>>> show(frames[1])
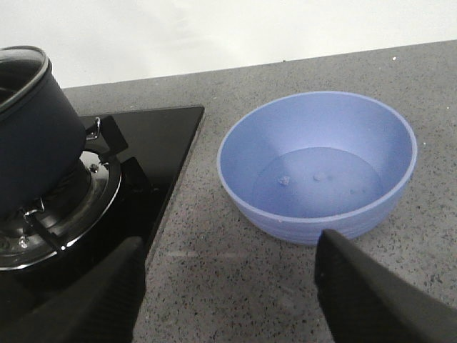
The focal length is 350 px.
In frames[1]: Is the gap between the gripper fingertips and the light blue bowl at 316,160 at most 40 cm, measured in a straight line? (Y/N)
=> Y.
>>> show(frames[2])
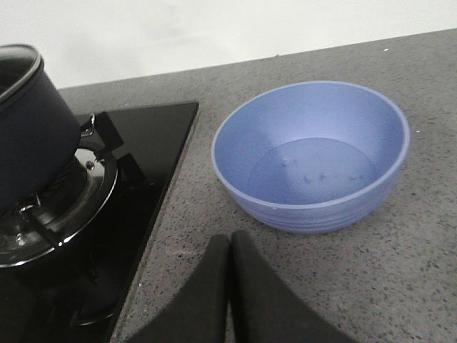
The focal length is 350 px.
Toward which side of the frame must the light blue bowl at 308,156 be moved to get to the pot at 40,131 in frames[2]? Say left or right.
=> Left.
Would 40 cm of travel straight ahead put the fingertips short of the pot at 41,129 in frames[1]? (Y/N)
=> N.
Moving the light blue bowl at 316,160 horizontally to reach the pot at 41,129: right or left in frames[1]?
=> Left.
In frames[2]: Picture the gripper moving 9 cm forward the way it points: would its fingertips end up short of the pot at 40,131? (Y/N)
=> Y.
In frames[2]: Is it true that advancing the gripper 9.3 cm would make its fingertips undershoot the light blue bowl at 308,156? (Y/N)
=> Y.
